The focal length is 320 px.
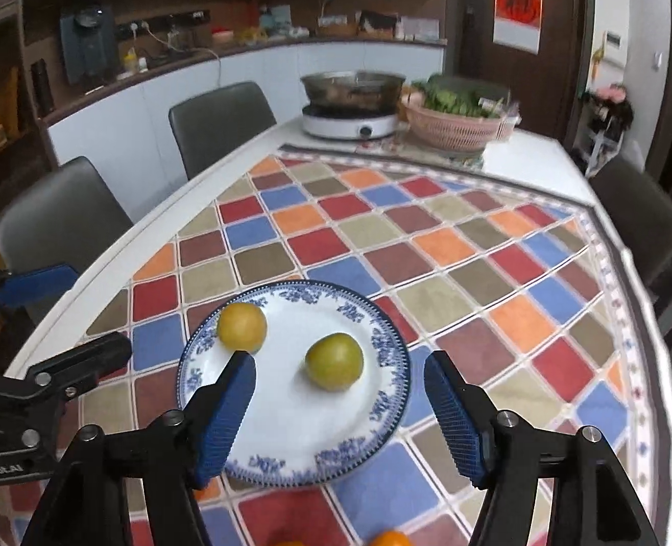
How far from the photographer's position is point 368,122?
650 millimetres

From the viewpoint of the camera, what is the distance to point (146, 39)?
98.9 cm

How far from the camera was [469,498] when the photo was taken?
18.5 centimetres

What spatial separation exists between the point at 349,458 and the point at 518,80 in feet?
7.759

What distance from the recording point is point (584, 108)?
1.346 meters

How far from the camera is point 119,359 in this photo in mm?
108

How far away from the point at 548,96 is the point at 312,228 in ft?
7.252

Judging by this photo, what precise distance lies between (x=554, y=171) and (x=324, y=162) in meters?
0.577

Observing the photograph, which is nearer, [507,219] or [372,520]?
[372,520]

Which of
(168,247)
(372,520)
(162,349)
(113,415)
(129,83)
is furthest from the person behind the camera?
(129,83)

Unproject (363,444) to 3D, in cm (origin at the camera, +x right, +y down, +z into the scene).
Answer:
(2.1, 13.3, 21.9)

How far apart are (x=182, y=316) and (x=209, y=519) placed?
0.744 ft

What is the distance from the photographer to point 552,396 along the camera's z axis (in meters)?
0.240

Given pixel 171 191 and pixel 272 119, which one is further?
pixel 171 191

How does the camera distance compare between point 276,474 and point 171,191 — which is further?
point 171,191

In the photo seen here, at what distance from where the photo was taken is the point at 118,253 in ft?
1.426

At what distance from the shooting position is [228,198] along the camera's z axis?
52.8 centimetres

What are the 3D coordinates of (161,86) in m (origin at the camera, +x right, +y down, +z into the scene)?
(-0.640, -0.680, 0.872)

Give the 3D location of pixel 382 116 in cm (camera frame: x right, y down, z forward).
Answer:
(10.7, -36.6, 66.7)

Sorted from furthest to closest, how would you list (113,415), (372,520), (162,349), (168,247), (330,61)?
(330,61), (168,247), (162,349), (113,415), (372,520)

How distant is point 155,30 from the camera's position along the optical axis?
3.282 ft

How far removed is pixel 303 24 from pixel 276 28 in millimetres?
196

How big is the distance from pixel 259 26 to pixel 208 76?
3.648ft
